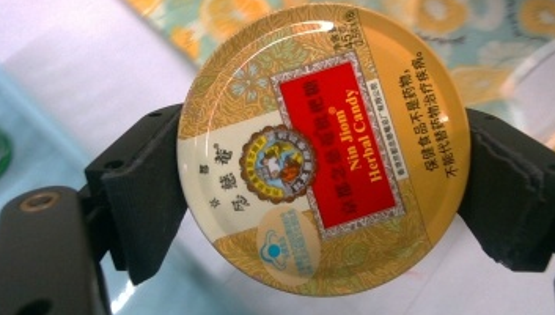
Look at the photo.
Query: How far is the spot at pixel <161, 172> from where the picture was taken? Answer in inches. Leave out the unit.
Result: 3.1
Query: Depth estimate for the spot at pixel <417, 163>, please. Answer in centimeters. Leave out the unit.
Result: 7.4
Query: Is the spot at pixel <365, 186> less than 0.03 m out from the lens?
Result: no
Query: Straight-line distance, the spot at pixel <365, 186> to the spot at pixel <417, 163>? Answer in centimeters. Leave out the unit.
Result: 1.3
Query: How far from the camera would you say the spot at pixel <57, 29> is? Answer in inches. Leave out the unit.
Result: 9.4
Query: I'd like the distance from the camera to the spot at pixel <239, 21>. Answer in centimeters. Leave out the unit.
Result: 24.2
